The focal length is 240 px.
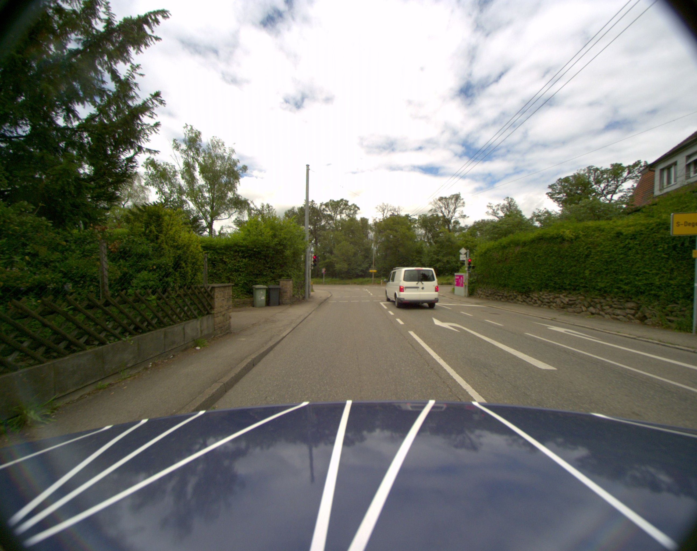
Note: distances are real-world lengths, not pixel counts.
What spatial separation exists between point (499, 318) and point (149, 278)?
11.2 meters

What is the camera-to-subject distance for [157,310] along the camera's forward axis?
159 inches

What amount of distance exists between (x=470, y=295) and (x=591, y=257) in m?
10.7

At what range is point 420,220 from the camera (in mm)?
75613

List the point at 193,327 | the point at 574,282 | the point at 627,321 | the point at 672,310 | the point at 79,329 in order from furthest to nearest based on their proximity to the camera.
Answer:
the point at 574,282
the point at 627,321
the point at 672,310
the point at 193,327
the point at 79,329

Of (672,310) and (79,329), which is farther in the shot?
(672,310)

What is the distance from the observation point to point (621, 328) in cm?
791

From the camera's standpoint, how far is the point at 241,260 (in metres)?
11.9

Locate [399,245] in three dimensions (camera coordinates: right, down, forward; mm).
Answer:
(9709, -6391, 48060)

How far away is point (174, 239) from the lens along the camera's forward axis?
5062 mm

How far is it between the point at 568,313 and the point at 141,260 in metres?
14.9

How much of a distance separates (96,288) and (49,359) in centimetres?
159

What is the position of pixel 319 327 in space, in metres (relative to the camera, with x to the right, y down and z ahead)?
(-1.03, 1.65, 8.18)

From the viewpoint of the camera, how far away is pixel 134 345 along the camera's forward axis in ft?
12.4

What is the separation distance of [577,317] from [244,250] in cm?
1493

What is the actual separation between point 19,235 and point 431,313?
37.0 ft

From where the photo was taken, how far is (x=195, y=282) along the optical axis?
591 centimetres

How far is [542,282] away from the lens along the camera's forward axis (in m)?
11.9

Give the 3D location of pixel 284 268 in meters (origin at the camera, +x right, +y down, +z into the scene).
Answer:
(-3.49, -0.52, 13.01)

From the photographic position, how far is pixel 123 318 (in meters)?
3.49

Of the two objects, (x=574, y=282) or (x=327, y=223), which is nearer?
(x=574, y=282)

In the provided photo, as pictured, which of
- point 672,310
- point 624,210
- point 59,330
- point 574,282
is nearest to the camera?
point 59,330

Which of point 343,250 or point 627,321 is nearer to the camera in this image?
point 627,321
